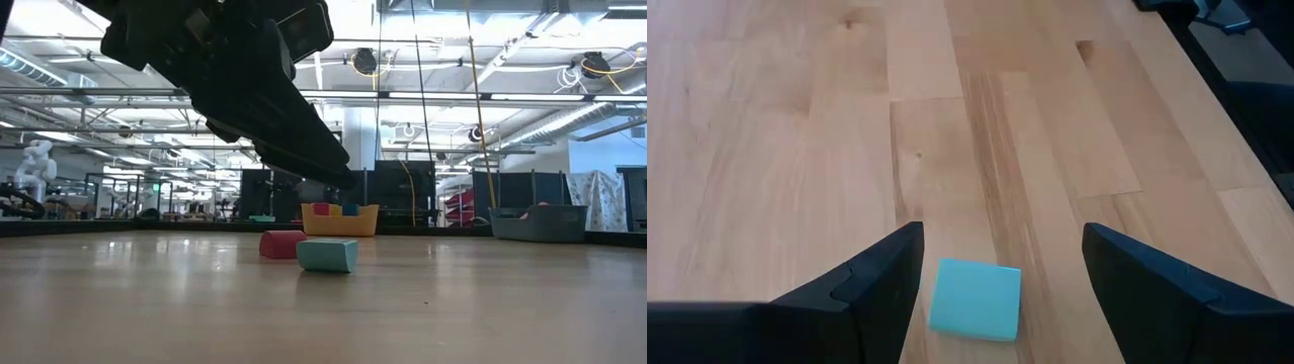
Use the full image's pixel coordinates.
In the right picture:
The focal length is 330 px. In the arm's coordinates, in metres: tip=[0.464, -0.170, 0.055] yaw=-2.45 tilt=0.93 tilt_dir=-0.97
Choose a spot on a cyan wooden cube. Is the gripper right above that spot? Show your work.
Cyan wooden cube: pixel (972, 297)
Spot straight below the gripper: (986, 276)
Gap right in the image ≈ -0.006 m
Gap up in the image ≈ -0.009 m
Image right, in the arm's axes = (cos(yaw), sin(yaw)) = (cos(-2.45), sin(-2.45)) = (-0.770, -0.638)
Image up, in the arm's axes = (-sin(yaw), cos(yaw)) = (0.638, -0.770)
Move = gap right · image right + gap up · image up = -0.006 · (-0.770, -0.638) + (-0.009) · (0.638, -0.770) = (-0.001, 0.011) m
New position = tip + move = (0.464, -0.170) + (-0.001, 0.011) = (0.463, -0.159) m
Distance to move = √((-0.001)² + 0.011²) = 0.011 m
Lined up (within 0.02 m)? 0.011 < 0.02, so yes
